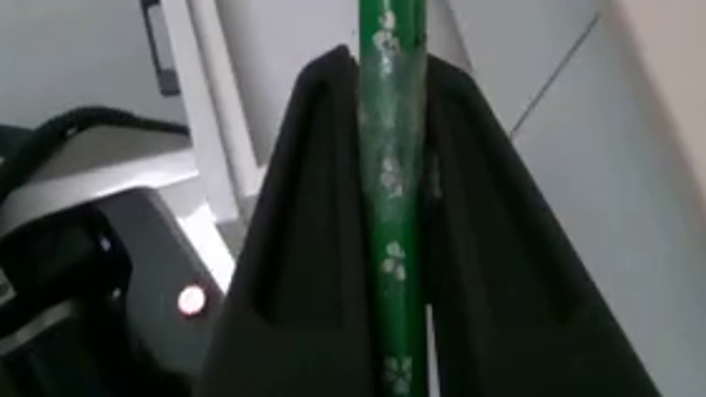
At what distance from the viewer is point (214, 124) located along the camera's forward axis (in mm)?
538

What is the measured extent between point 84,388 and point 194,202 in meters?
0.209

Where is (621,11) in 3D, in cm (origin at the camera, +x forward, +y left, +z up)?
(28.5, -9.4, 6.6)

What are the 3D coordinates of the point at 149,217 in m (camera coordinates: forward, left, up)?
(0.824, 0.206, -0.018)

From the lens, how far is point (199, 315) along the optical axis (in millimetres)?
802

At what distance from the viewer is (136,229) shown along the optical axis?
82.2cm

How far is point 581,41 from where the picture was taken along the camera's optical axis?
0.359 m

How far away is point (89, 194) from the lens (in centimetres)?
82.0

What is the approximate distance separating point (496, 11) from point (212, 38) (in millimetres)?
220

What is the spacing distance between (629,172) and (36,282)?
0.667 m

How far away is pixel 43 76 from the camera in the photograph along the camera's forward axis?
1094mm

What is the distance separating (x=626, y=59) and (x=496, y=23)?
0.179 m

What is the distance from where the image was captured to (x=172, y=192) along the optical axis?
32.73 inches

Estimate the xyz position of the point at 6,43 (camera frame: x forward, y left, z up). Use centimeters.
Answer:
(110.6, 48.5, 21.5)

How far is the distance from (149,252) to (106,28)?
428 mm

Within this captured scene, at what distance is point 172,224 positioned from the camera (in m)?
0.821

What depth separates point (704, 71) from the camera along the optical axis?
0.280 meters
